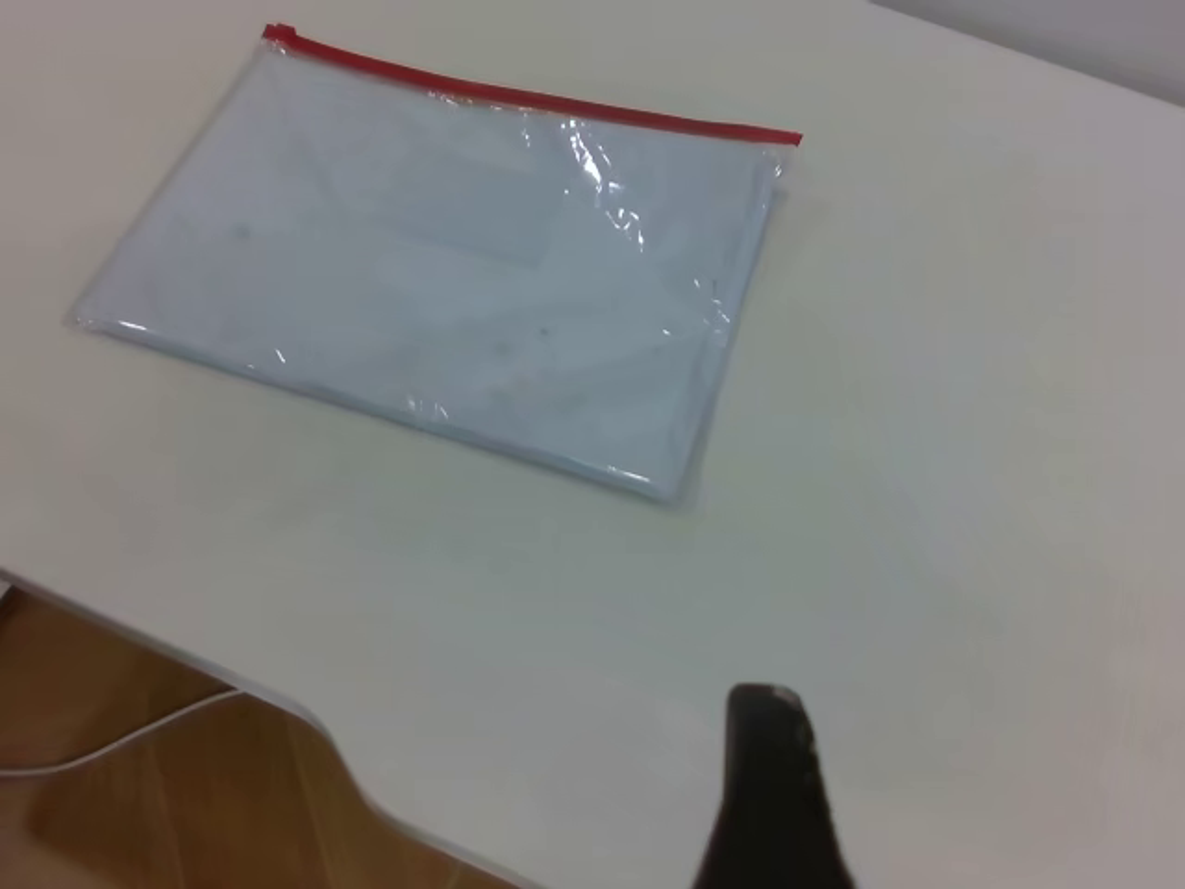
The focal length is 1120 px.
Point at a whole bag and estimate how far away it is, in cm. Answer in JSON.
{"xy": [445, 258], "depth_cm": 60.2}
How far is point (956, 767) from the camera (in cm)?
47.5
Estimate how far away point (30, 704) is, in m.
1.271
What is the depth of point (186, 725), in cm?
126.4
